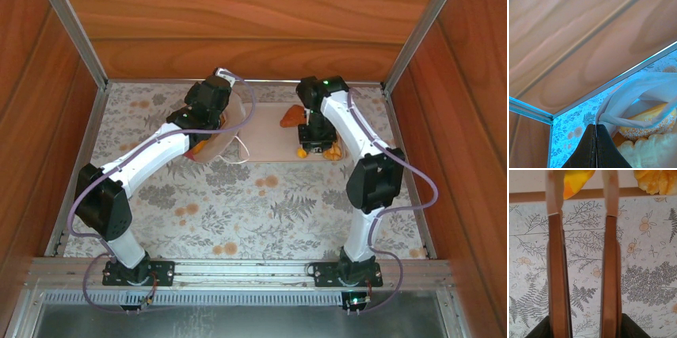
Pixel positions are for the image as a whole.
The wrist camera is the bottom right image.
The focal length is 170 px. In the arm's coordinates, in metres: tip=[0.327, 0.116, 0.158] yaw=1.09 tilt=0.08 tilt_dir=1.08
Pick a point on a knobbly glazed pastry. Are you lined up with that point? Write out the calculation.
Knobbly glazed pastry: pixel (667, 174)
Spot straight below the gripper: (575, 240)
Error right in the image ~ 0.099 m
Error up in the image ~ 0.076 m
Image right, in the arm's axes = (cos(yaw), sin(yaw)) = (cos(1.09), sin(1.09)) = (0.462, 0.887)
Image up, in the arm's axes = (-sin(yaw), cos(yaw)) = (-0.887, 0.462)
Move = error right * image right + error up * image up = 0.099 * (0.462, 0.887) + 0.076 * (-0.887, 0.462) = (-0.022, 0.123) m
New position = tip + move = (0.327, 0.116) + (-0.022, 0.123) = (0.305, 0.239) m
Length of the move = sqrt((-0.022)**2 + 0.123**2) = 0.125 m
Lined up (within 0.02 m)? 0.125 >= 0.02, so no
